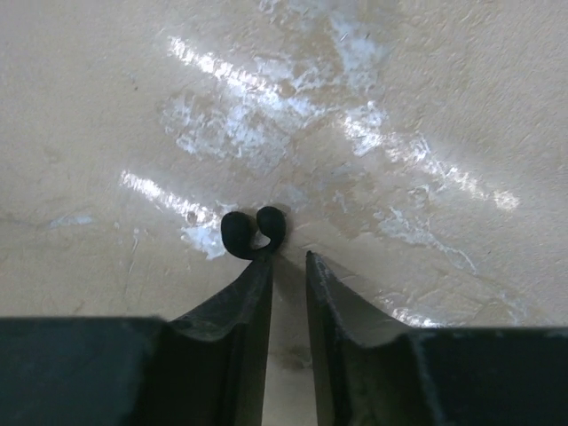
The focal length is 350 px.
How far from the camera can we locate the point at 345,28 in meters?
0.139

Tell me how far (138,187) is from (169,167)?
0.69 inches

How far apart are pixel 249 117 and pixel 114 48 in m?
0.069

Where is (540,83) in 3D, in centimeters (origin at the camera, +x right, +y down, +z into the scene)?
(9.6, -5.2, 13.2)

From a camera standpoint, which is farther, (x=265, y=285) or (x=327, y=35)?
(x=327, y=35)

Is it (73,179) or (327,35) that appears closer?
(327,35)

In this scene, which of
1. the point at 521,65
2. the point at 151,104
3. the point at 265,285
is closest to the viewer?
the point at 265,285

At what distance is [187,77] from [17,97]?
0.277 feet

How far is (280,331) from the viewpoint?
0.158 metres

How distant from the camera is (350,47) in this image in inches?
5.50

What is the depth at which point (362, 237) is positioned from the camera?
148mm

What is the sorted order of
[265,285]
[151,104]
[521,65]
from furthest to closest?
[151,104] > [521,65] > [265,285]

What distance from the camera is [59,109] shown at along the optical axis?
0.523 feet

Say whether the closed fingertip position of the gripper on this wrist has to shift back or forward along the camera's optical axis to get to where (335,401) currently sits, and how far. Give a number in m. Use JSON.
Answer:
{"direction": "back", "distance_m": 0.087}

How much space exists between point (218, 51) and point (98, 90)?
5.9cm

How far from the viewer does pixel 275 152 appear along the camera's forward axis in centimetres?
14.9

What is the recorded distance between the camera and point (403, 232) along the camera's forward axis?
0.478 ft

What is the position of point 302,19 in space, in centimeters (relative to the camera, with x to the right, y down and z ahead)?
(0.5, -8.1, 14.1)

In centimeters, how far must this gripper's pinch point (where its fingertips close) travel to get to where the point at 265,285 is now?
4.3

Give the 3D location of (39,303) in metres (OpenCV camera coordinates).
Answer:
(-0.126, 0.043, 0.173)

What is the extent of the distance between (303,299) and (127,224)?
0.289 ft

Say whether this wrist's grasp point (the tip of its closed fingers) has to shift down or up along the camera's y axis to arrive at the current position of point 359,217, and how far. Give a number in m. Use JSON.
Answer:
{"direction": "up", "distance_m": 0.018}

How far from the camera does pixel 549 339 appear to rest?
0.033 meters

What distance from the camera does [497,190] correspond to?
139 millimetres

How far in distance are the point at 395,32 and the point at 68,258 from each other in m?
0.179

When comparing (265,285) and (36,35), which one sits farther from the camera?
(36,35)

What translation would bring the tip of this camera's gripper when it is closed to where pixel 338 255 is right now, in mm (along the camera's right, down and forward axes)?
(22, -2, 1)
